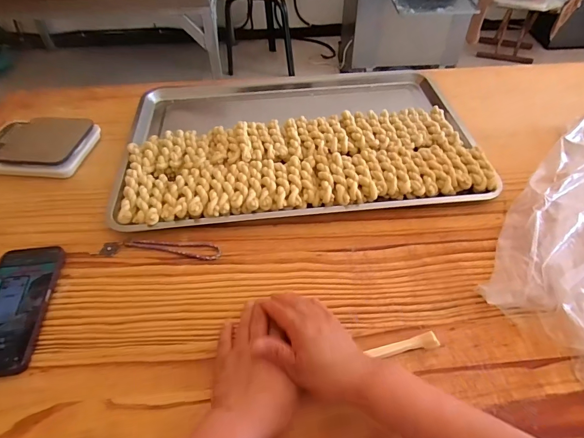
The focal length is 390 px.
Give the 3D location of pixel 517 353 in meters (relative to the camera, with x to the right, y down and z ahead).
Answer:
(0.241, 0.143, 0.406)

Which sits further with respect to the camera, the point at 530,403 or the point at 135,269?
the point at 135,269

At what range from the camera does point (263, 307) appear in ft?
1.390

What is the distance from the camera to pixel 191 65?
221.6cm

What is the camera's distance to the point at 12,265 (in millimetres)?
479

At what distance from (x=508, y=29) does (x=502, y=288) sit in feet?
5.220

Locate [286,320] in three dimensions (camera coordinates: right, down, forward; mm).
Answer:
(-5, 102, 388)

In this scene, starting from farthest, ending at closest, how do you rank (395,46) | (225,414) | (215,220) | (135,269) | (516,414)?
(395,46)
(215,220)
(135,269)
(516,414)
(225,414)

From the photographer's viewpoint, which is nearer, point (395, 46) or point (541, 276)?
point (541, 276)

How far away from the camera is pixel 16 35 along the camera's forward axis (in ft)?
6.274

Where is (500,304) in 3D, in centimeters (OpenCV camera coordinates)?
(23.7, 9.7, 43.2)

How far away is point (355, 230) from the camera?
0.526 m

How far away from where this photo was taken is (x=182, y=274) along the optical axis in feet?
1.575

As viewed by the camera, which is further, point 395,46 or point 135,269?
point 395,46

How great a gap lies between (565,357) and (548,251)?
120 mm

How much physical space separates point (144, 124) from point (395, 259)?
481mm

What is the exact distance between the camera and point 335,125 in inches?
24.78

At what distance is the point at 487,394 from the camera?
378mm

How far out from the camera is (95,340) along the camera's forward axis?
0.430 m

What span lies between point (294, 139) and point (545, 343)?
0.428 meters

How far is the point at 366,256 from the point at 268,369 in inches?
8.14

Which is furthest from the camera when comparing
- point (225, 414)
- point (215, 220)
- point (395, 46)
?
point (395, 46)

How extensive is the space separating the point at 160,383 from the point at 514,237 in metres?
0.448
